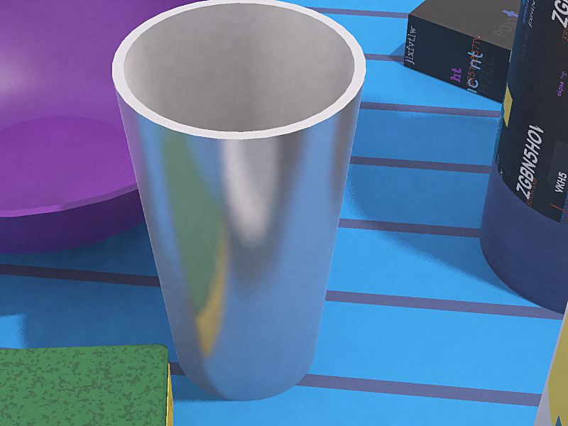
Query: If I'm looking through this camera, how far away is the cup located at 241,189? No need to be exact. Answer in a sentence.
Result: Relative to the camera, the cup located at 241,189 sits at a depth of 27 cm.
Query: Is it the surface at 101,83 or the surface at 39,378 that's closer to the camera? Answer in a sentence.
Result: Of the surface at 101,83 and the surface at 39,378, the one in front from the camera's view is the surface at 39,378.
Query: How far does the surface at 279,49 lie from the point of view of this shot? No need to be exact. Answer in a sentence.
Result: The depth of the surface at 279,49 is 31 cm.
Query: Length of the straight line joining the surface at 279,49 and the cup located at 241,189? No need to be exact. Answer in a sentence.
Result: The distance from the surface at 279,49 to the cup located at 241,189 is 6 cm.
Query: Distance of the surface at 224,356 from the lens? No need to be exact. Answer in a sentence.
Result: From the lens, the surface at 224,356 is about 32 cm away.
